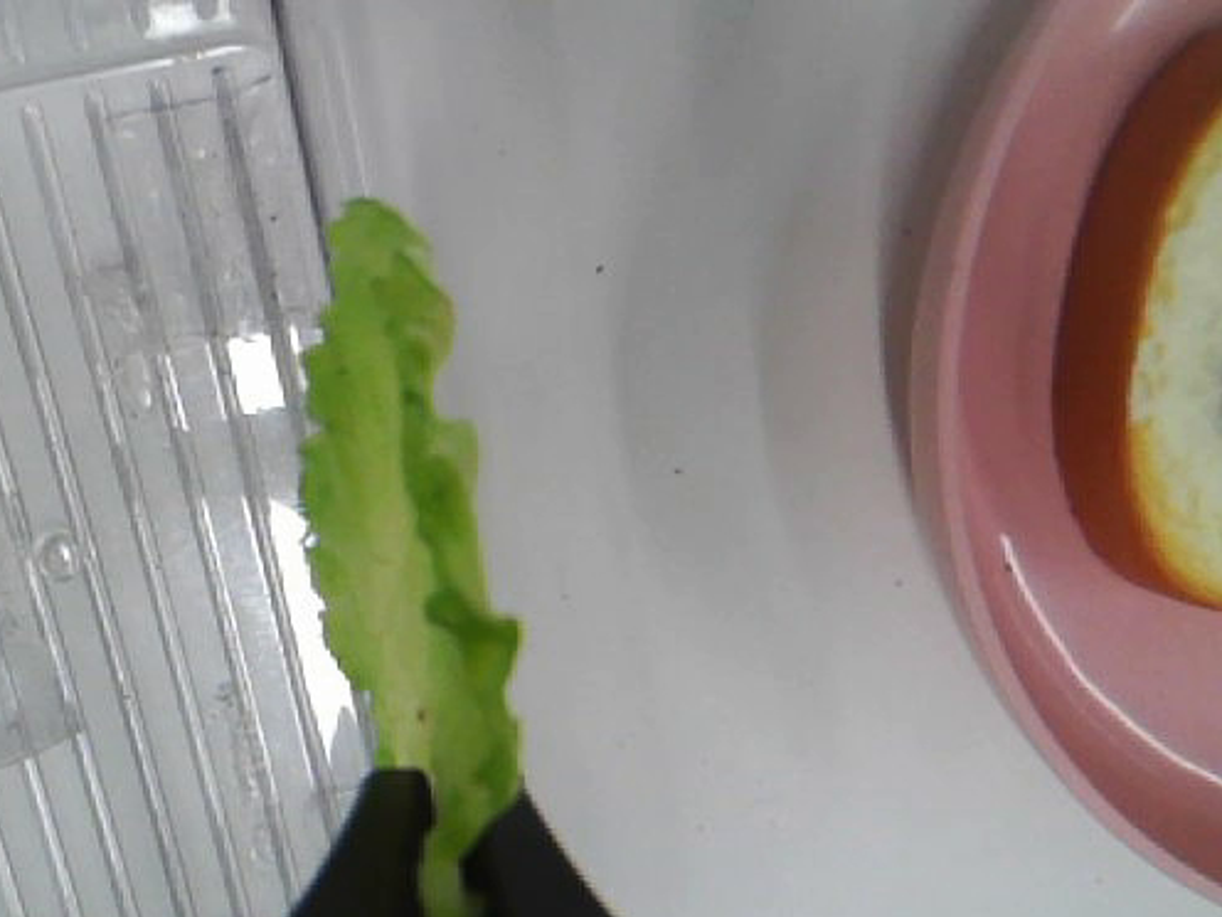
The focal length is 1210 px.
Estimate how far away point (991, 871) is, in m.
0.241
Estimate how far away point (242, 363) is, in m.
0.216
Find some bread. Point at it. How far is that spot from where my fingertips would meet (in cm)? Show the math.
Where the fingertips would meet: pixel (433, 857), depth ≈ 12.1 cm
Bread: pixel (1141, 343), depth ≈ 19.3 cm
Forward = object depth - fingertip depth = 19.3 - 12.1 = 7.2 cm
Right of the fingertips ≈ 11.1 cm
Down from the fingertips ≈ -6.2 cm
Total distance = sqrt(forward^2 + right^2 + down^2) = sqrt(7.2^2 + 11.1^2 + (-6.2)^2) = 14.6 cm
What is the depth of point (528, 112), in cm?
20.6
